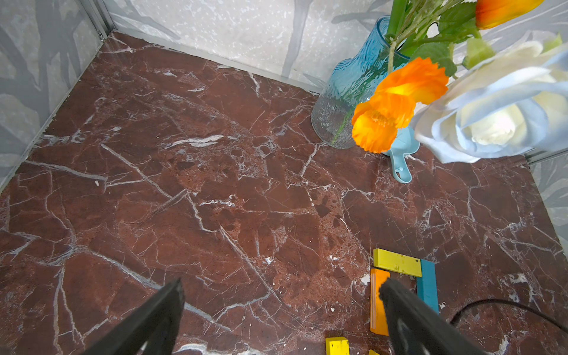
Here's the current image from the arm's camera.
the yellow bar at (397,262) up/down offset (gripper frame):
20.0 cm down
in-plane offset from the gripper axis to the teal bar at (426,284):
25.6 cm to the right, 23.2 cm down
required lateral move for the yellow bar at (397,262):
Right
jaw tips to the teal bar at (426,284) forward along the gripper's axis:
17.1 cm
